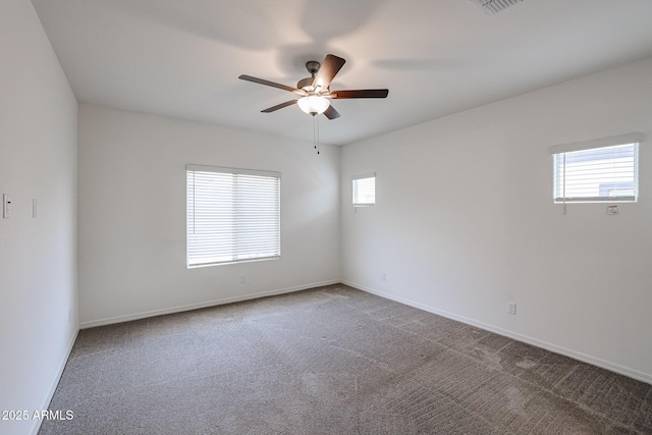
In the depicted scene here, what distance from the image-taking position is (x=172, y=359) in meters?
2.85

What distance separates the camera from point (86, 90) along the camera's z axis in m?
3.16

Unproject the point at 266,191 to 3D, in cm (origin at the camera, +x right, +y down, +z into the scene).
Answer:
(-99, -44, 493)

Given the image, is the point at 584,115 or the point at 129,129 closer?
the point at 584,115

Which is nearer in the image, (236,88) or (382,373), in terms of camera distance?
(382,373)

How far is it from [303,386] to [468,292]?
242cm

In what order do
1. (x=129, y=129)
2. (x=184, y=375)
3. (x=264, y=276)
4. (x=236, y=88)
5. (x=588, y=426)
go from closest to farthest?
(x=588, y=426)
(x=184, y=375)
(x=236, y=88)
(x=129, y=129)
(x=264, y=276)

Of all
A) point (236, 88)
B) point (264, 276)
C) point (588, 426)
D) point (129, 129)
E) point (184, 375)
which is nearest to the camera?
point (588, 426)

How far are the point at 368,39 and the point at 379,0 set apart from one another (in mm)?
397

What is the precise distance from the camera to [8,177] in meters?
1.54

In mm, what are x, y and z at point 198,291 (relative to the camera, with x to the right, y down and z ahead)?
(-1849, 1076, 4309)

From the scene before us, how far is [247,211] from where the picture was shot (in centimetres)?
475

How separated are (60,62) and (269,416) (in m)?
3.38

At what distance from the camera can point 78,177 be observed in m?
3.51

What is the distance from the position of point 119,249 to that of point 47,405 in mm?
1975

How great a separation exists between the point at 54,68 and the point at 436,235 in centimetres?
439

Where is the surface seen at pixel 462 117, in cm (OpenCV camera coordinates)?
(174, -127, 380)

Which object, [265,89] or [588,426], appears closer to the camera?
[588,426]

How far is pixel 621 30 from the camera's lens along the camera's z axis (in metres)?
2.12

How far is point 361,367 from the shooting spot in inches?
106

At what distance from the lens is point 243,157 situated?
4.67m

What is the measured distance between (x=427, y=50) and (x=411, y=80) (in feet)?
1.77

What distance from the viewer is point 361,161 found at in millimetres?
5320
